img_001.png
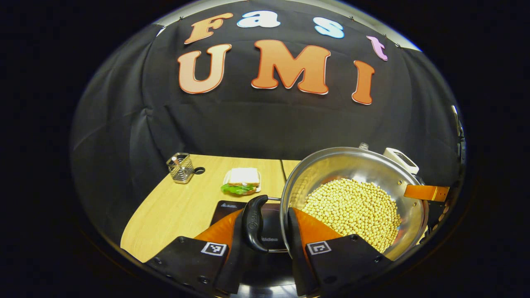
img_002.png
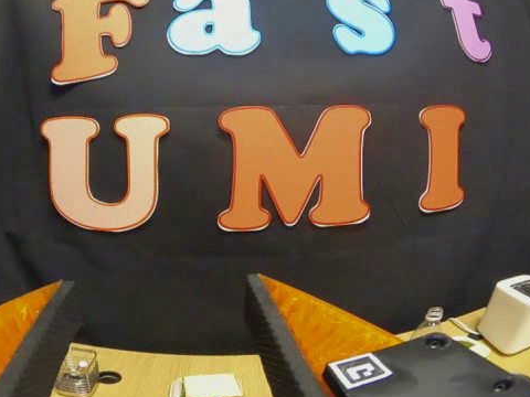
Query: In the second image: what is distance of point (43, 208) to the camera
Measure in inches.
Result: Point (43, 208) sits about 28.4 inches away.
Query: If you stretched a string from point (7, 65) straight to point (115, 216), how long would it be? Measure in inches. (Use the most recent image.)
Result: Straight line: 21.8 inches.
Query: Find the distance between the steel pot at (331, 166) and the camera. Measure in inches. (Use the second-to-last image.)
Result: Around 7.9 inches.
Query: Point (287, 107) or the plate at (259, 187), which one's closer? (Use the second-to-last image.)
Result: That's the plate at (259, 187).
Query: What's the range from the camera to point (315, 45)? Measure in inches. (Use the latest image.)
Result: Point (315, 45) sits about 30.6 inches away.
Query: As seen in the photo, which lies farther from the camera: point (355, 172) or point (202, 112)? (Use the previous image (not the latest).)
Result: Point (202, 112) is the farther one.
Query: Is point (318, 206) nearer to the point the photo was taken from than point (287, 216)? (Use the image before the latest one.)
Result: no
